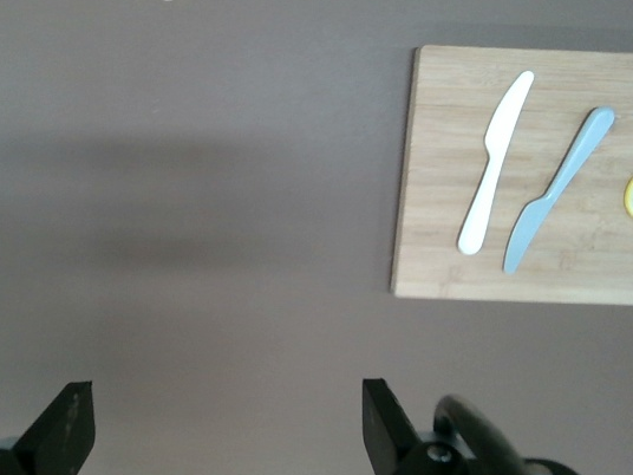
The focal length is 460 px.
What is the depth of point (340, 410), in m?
0.495
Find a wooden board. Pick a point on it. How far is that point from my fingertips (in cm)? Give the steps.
Where the fingertips would meet: pixel (227, 386), depth ≈ 16.4 cm
Wooden board: pixel (579, 256), depth ≈ 44.7 cm
Forward = object depth - fingertip depth = 44.7 - 16.4 = 28.3 cm
Right of the fingertips ≈ 32.8 cm
Down from the fingertips ≈ -2.4 cm
Straight-line distance = √(forward² + right² + down²) = √(28.3² + 32.8² + (-2.4)²) = 43.4 cm
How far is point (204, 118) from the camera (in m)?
0.431
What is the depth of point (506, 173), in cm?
42.9
